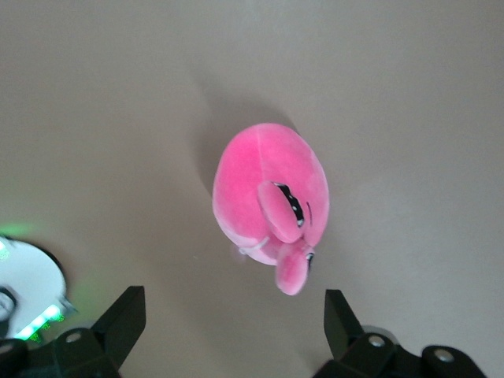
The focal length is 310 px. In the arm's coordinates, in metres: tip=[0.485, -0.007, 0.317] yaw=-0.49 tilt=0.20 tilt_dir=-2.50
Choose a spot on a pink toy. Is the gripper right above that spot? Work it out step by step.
Pink toy: pixel (272, 198)
Where the gripper would land: (257, 210)
Offset right in the picture ≈ 0.016 m
Offset up in the picture ≈ 0.022 m
Picture right, in the arm's axes = (cos(yaw), sin(yaw)) = (cos(-0.49), sin(-0.49)) = (0.882, -0.471)
Picture up, in the arm's axes = (-sin(yaw), cos(yaw)) = (0.471, 0.882)
Move = offset right · picture right + offset up · picture up = 0.016 · (0.882, -0.471) + 0.022 · (0.471, 0.882) = (0.024, 0.012) m
Target = tip + move = (0.485, -0.007) + (0.024, 0.012) = (0.509, 0.005) m
Distance to move = √(0.024² + 0.012²) = 0.027 m
Lined up (within 0.02 m)? 0.027 ≥ 0.02, so no
